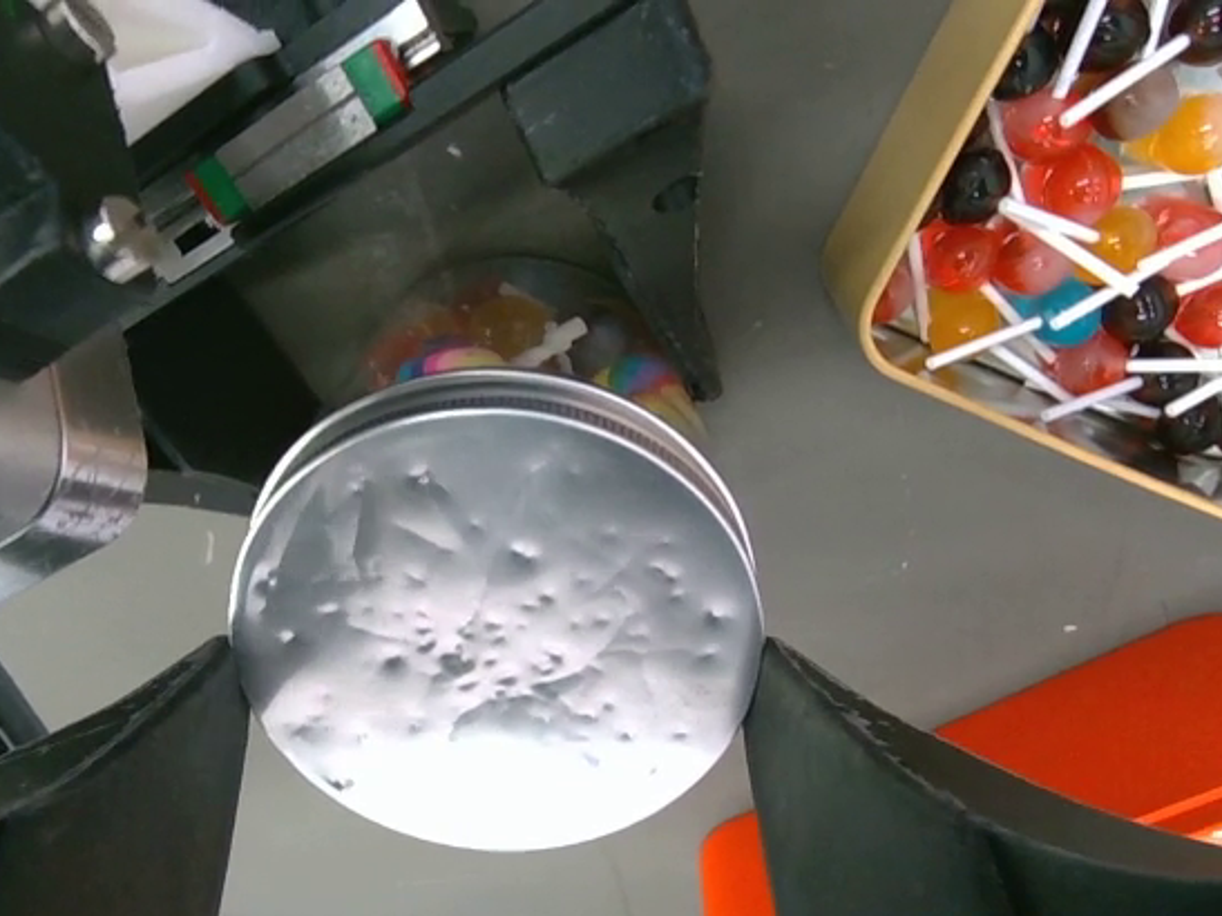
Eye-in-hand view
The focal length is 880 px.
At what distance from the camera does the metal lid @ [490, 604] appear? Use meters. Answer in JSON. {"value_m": 0.129}
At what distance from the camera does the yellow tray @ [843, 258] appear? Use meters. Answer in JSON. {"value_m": 0.178}
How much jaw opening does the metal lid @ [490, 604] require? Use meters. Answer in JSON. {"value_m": 0.079}
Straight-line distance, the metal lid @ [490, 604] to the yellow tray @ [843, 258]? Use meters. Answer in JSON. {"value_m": 0.109}
